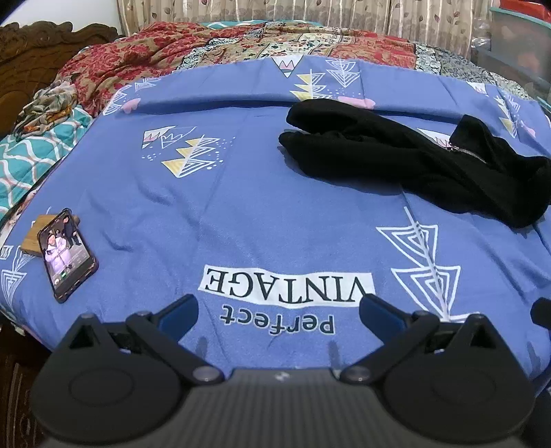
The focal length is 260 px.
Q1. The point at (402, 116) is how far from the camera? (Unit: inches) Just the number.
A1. 19.0

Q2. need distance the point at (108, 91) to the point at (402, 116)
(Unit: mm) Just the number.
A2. 838

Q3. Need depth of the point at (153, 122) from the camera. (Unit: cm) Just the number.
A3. 51.0

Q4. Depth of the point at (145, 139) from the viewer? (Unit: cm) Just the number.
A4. 44.9

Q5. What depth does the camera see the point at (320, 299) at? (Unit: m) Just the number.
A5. 0.218

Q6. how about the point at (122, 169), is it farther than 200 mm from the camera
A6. Yes.

